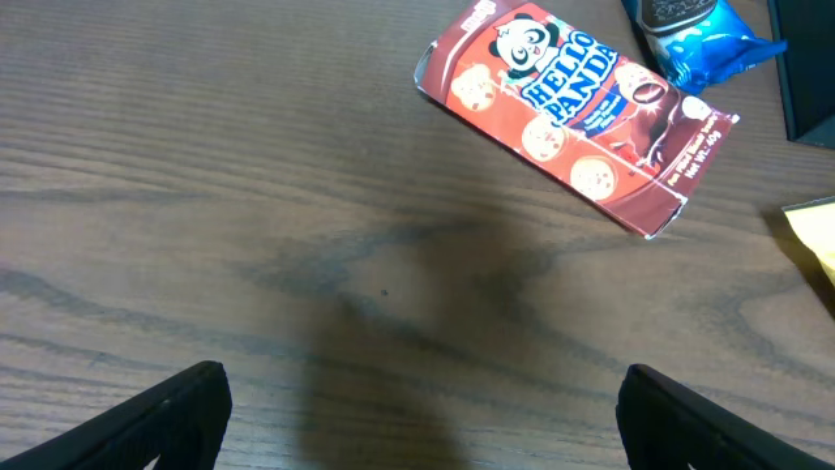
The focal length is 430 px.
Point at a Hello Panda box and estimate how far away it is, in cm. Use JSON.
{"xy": [573, 111], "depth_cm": 19.8}
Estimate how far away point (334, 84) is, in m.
0.245
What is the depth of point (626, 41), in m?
0.267
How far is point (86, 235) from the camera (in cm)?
20.6
